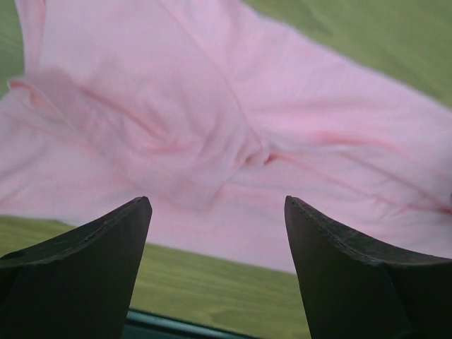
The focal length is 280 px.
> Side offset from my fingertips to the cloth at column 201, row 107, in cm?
left 1.6 cm
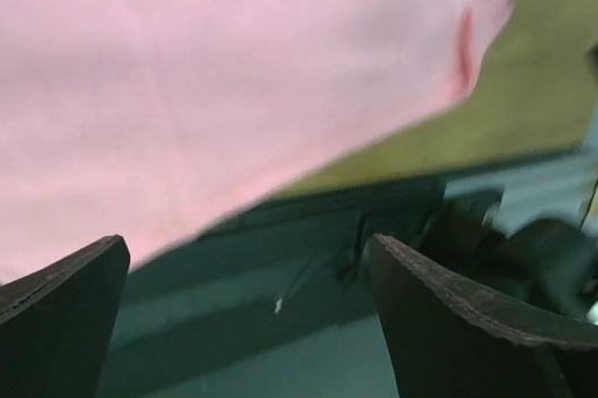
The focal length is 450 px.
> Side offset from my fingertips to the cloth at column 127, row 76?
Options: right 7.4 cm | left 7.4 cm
left 7.4 cm
